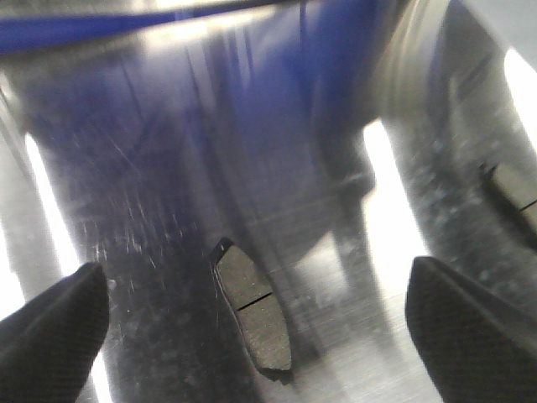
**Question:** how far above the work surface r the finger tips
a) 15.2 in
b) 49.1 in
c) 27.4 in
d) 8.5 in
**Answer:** d

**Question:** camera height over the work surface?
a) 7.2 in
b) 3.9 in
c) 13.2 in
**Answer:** c

